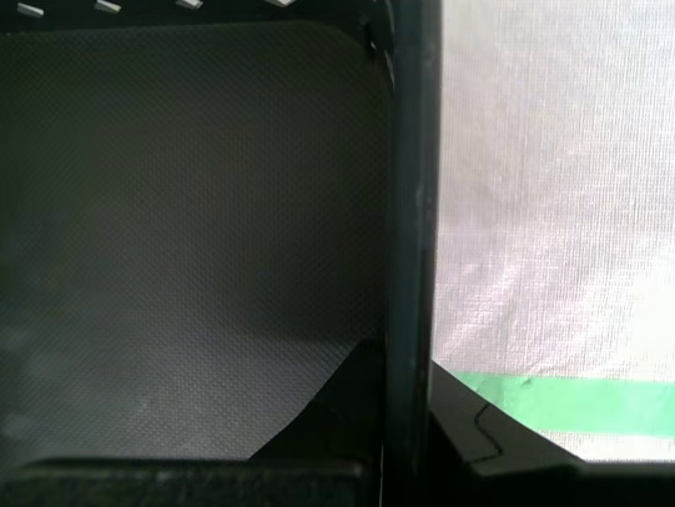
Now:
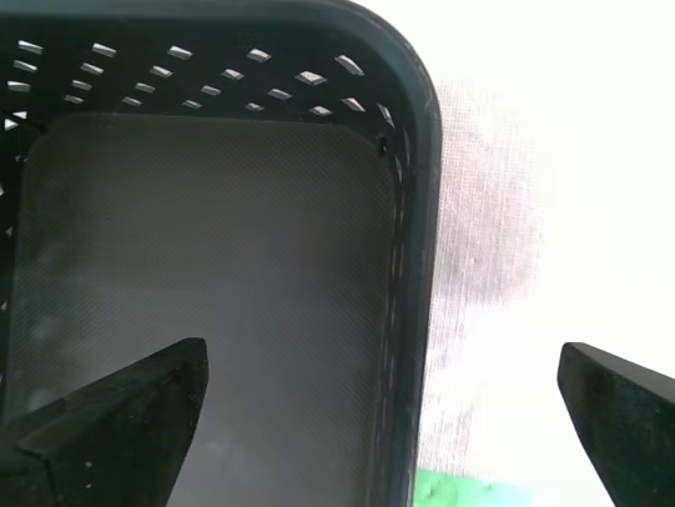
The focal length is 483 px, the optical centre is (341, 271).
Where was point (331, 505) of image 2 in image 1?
hidden
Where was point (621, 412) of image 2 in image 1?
on the gripper
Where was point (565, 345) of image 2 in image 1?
moved
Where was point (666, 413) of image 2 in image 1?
on the gripper
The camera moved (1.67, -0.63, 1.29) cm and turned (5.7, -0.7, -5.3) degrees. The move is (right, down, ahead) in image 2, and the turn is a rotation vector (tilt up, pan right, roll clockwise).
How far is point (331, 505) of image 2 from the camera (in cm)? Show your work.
In image 1: hidden, so can't triangulate
Depth by eye: about 14.9 cm
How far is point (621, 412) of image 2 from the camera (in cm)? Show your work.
In image 1: it moves with the camera, so can't triangulate
Depth by eye: about 8.5 cm
